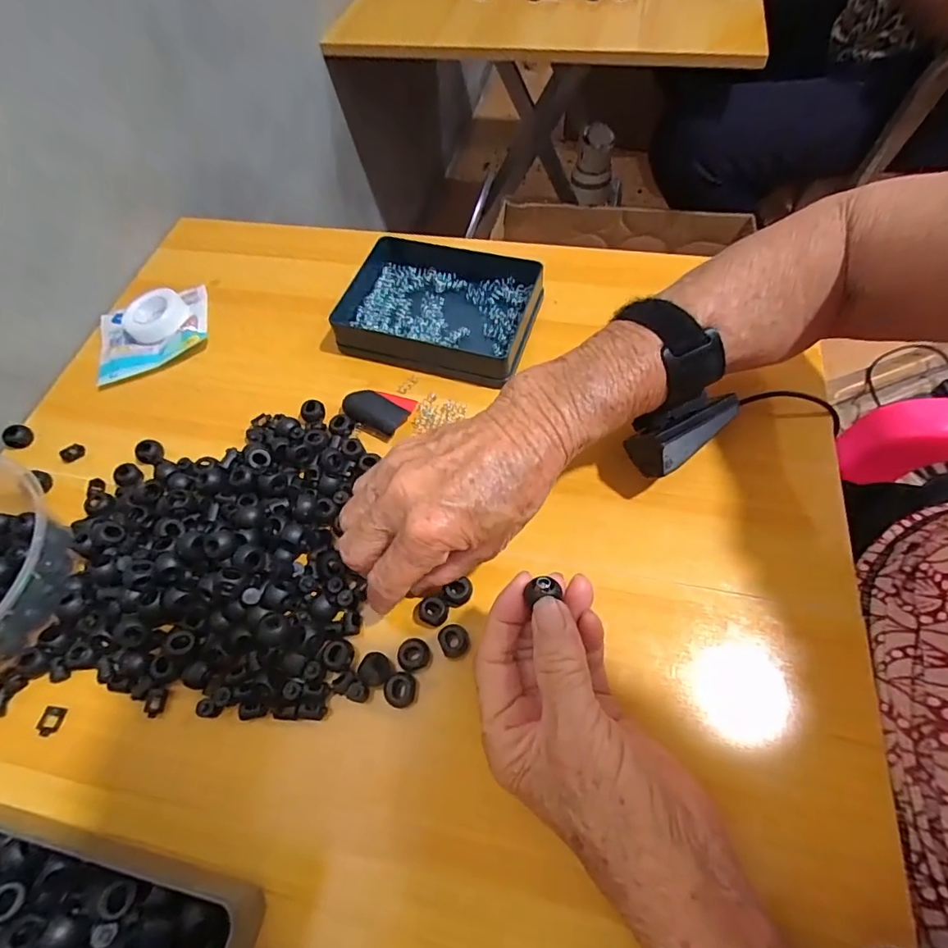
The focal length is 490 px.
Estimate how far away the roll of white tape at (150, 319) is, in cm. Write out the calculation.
Edges: (126, 334), (181, 297)
Actual size ≈ 5.7 cm
Size in the image = √((181 − 126)² + (334 − 297)²) = 66 px
Distance = focal length × actual size ÷ size in the image = 490 × 5.7 ÷ 66 = 42.3 cm
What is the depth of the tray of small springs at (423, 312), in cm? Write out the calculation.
Edges: (348, 286), (532, 328)
Actual size ≈ 15.4 cm
Size in the image = √((532 − 348)² + (328 − 286)²) = 189 px
Distance = focal length × actual size ÷ size in the image = 490 × 15.4 ÷ 189 = 39.9 cm
